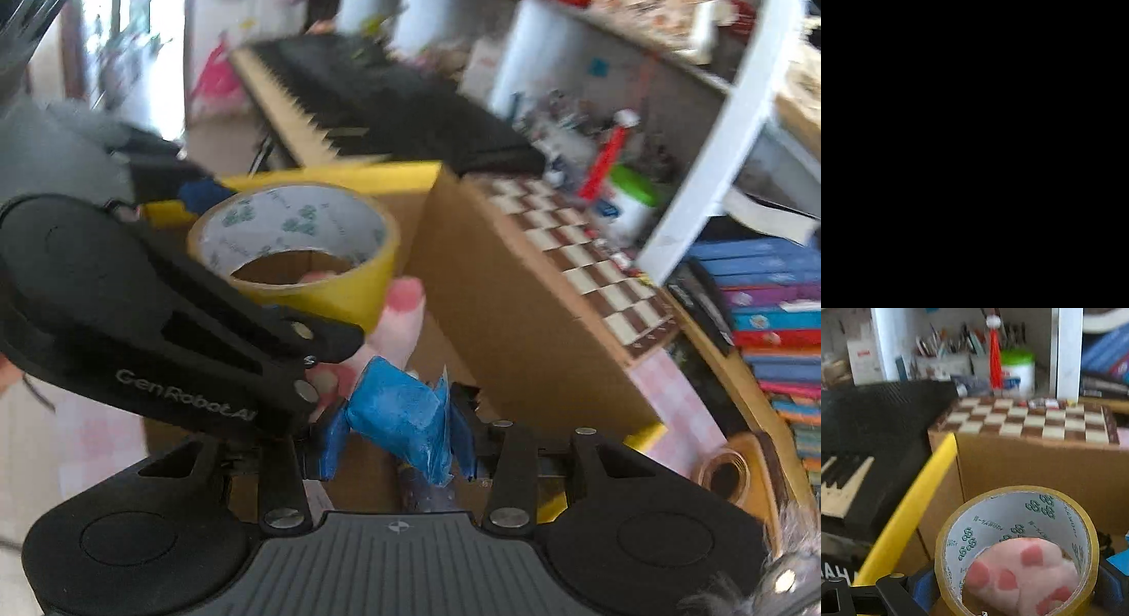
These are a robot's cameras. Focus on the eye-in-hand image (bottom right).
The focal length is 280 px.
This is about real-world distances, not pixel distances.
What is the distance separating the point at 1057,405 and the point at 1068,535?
36.4 cm

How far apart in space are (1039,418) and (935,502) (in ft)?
0.836

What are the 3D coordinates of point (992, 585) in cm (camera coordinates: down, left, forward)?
(9.1, -1.1, 19.3)

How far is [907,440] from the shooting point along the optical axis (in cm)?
43.7

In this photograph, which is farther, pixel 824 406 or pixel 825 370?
pixel 825 370

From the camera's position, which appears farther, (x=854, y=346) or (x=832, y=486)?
(x=854, y=346)

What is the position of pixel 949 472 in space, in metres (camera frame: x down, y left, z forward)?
(0.009, 0.024, 0.259)

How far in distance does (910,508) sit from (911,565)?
0.141ft

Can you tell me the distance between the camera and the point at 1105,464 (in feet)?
0.761

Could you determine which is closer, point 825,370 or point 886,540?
point 886,540

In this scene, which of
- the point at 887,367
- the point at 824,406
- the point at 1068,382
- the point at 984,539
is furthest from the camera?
the point at 887,367

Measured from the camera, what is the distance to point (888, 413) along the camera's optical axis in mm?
502

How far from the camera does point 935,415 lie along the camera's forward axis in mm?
483

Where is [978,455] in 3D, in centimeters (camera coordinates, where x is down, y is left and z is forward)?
(-0.6, -0.3, 27.1)

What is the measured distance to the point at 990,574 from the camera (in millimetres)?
197

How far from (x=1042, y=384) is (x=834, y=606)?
0.596 metres

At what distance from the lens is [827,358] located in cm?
79.8

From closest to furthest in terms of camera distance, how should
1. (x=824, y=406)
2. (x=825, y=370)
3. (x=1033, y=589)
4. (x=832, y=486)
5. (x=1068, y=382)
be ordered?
(x=1033, y=589), (x=832, y=486), (x=1068, y=382), (x=824, y=406), (x=825, y=370)

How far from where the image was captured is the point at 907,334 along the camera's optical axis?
67.1 cm

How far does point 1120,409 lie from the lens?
1.567ft

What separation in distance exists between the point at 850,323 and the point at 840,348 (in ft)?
0.337

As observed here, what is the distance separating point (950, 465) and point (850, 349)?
0.601 m

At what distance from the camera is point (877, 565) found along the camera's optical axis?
6.14 inches
